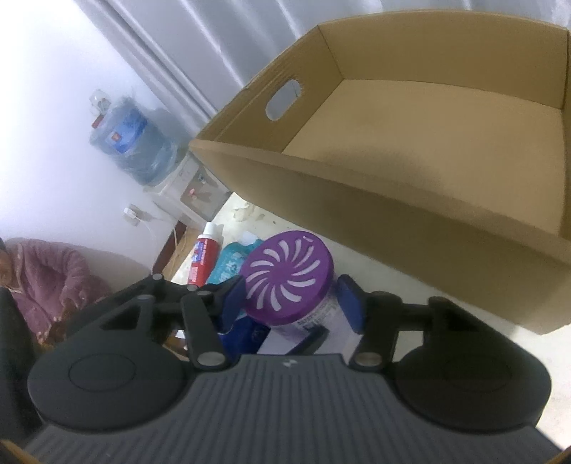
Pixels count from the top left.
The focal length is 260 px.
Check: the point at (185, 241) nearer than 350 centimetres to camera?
yes

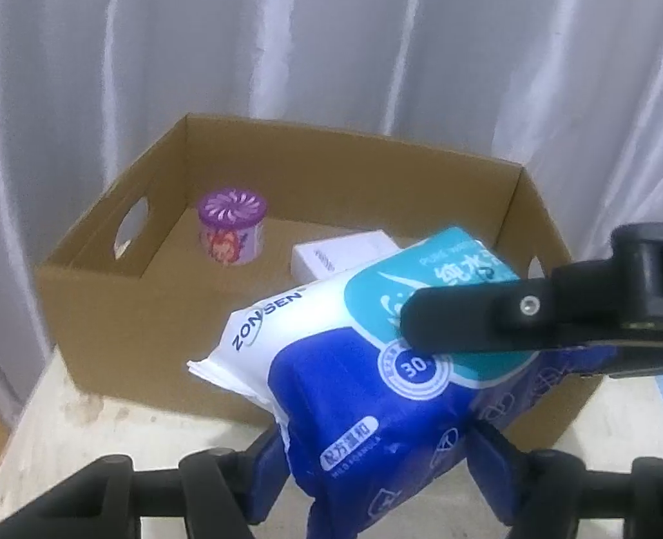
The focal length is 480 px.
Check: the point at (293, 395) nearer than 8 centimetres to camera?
no

